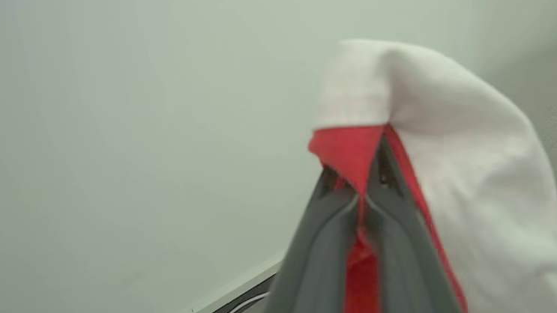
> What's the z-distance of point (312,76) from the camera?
About 66.5 centimeters from the camera.
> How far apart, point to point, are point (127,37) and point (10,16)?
Looks like 12.3 centimeters.
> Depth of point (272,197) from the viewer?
Approximately 71.7 centimeters.
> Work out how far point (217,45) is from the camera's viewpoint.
57.1 centimeters or so.
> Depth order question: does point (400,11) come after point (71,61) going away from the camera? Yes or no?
yes
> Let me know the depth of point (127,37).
I'd say 51.7 centimeters.
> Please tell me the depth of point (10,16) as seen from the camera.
Its depth is about 45.7 centimeters.
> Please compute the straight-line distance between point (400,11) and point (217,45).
About 37.8 centimeters.
